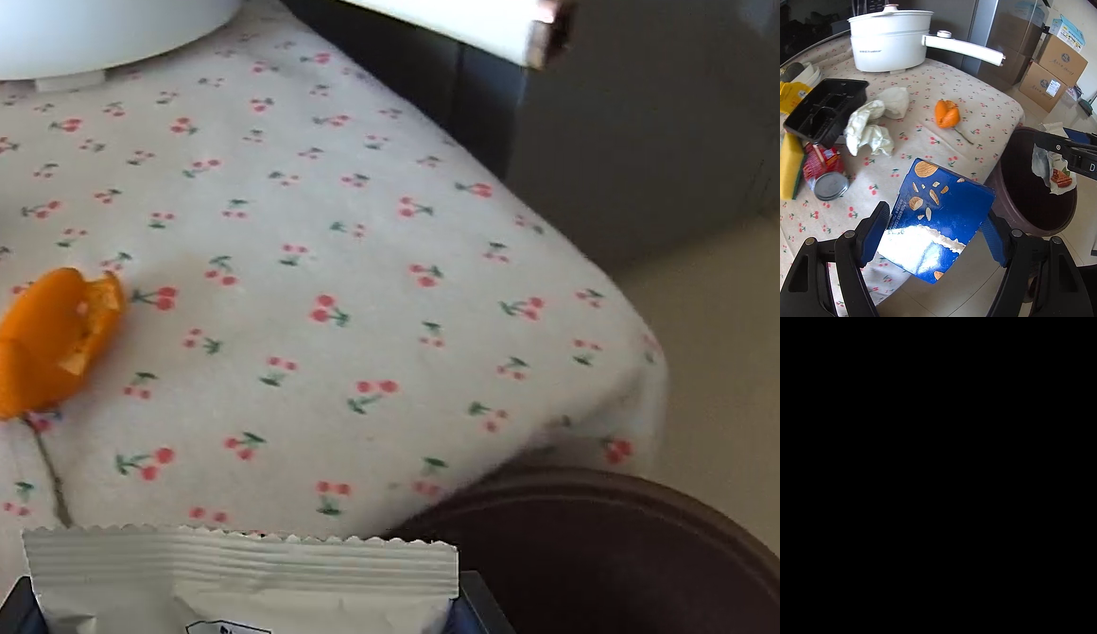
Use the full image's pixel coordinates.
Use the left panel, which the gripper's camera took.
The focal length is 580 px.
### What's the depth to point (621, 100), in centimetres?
43.4 centimetres

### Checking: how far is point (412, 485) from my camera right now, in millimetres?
190 millimetres

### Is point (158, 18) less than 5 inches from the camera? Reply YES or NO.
NO

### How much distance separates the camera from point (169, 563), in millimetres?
100 millimetres

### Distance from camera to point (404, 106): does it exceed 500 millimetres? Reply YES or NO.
NO

